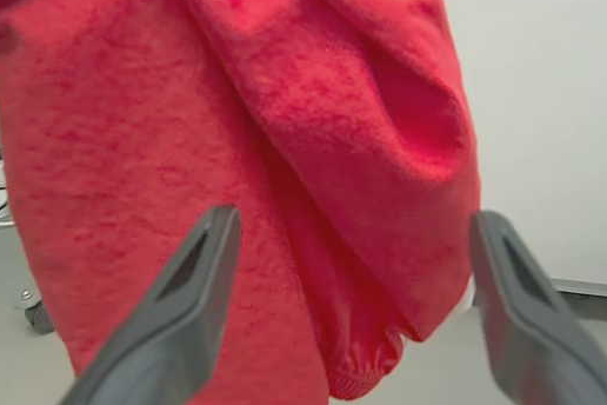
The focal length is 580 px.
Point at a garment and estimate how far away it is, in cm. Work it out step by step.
Pixel: (219, 60)
Edges: (12, 211), (461, 82)
Apparent span = √((461 - 12)² + (211 - 82)²) = 467 px
True span ≈ 11.6 cm
Distance = focal length · true span / apparent span = 580 · 11.6 / 467 = 14.4 cm
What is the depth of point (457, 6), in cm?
65.8
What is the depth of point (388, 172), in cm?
13.6
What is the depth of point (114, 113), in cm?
14.1
